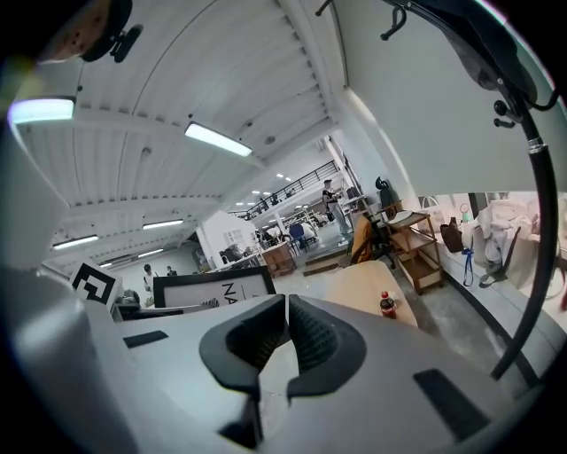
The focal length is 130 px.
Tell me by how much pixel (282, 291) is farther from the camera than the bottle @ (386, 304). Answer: 2.03 m
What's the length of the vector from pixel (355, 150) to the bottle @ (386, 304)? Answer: 2.87 m
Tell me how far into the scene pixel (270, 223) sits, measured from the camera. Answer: 5.67 m
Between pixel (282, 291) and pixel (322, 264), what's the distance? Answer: 0.96 m
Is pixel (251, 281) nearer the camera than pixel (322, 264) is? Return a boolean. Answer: true
